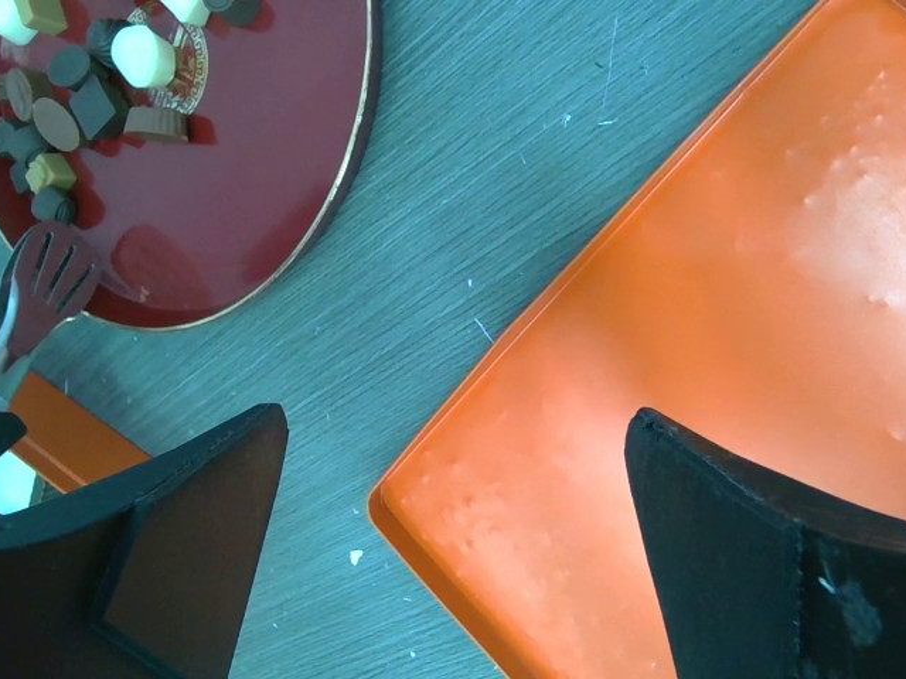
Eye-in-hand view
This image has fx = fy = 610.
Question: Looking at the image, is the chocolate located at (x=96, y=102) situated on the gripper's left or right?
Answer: left

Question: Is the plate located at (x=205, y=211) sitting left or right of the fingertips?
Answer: left

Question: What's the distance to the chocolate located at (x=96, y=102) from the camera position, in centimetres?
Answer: 34.4 centimetres

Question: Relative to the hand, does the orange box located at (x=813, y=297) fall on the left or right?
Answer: right

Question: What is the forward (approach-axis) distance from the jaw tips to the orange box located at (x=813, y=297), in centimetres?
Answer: 9.2 centimetres

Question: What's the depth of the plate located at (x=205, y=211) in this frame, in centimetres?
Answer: 34.9 centimetres

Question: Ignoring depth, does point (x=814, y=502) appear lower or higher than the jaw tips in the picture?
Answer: lower

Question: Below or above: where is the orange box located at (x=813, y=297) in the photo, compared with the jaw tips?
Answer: above

